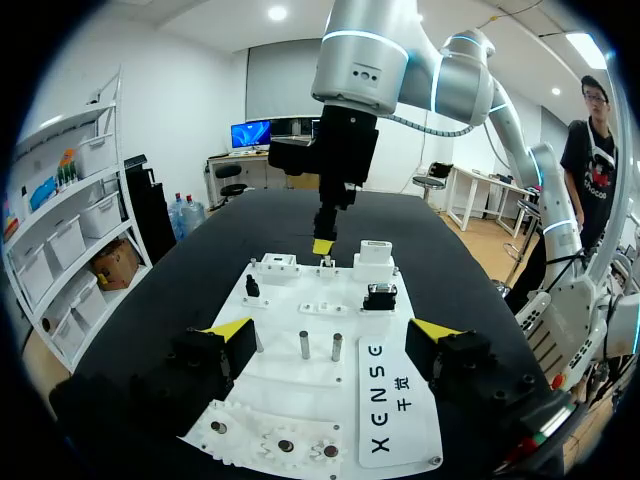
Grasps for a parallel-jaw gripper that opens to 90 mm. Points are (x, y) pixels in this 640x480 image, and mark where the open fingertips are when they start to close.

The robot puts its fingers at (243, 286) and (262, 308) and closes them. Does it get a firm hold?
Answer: Yes

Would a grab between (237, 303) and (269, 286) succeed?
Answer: Yes

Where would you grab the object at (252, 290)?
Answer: [[251, 309], [258, 282]]

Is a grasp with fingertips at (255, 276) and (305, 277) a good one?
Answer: No

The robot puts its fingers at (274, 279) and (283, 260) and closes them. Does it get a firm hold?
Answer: Yes

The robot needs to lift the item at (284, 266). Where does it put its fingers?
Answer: [[254, 269], [305, 268]]

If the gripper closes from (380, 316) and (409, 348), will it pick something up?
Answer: No

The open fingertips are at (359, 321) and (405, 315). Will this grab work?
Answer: No

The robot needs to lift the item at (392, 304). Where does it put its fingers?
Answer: [[354, 309], [400, 301]]

